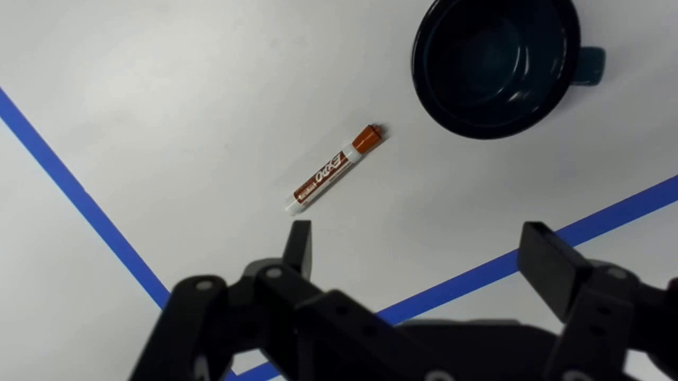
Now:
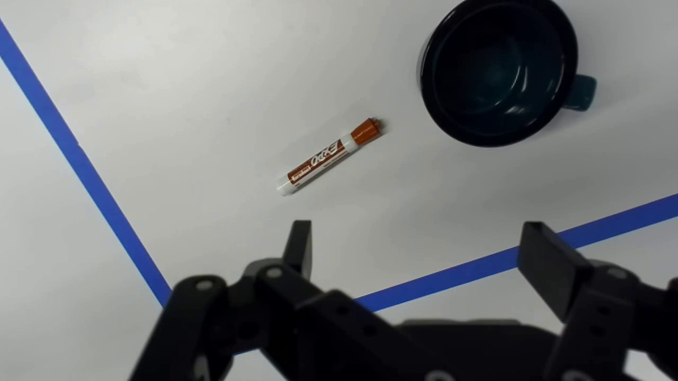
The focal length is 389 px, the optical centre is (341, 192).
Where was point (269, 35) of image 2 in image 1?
[255, 55]
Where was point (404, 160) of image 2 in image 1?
[411, 163]
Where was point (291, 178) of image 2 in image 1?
[298, 197]
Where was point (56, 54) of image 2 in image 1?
[51, 105]
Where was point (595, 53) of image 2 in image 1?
[599, 22]
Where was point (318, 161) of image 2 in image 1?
[322, 176]
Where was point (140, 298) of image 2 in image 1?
hidden
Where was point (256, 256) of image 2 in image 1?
hidden
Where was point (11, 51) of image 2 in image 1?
[9, 108]
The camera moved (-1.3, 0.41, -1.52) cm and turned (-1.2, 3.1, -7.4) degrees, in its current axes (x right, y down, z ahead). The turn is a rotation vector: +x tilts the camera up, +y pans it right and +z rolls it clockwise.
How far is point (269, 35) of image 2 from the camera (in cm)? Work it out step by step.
Match in image 1: (255, 55)
Lens distortion: small
Corrected for the turn = (255, 55) rotated by (1.2, -3.1, 7.4) degrees = (251, 32)
Disparity in x = 251 - 269 = -18 px
Pixels from centre = 251 - 341 = -90 px
Depth = (focal length * move right - pixels from centre * move ahead) / disparity = (389 * (-1.3) - (-90) * (-1.52)) / (-18) = (-505.7 - 136.8) / (-18) = -642.5 / (-18) = 35.7 cm
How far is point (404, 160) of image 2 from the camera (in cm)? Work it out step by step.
Match in image 1: (411, 163)
Lens distortion: small
Corrected for the turn = (411, 163) rotated by (1.2, -3.1, 7.4) degrees = (393, 163)
Disparity in x = 393 - 404 = -11 px
Pixels from centre = 393 - 341 = 52 px
Depth = (focal length * move right - pixels from centre * move ahead) / disparity = (389 * (-1.3) - 52 * (-1.52)) / (-11) = (-505.7 - (-79.04)) / (-11) = -426.66 / (-11) = 38.8 cm
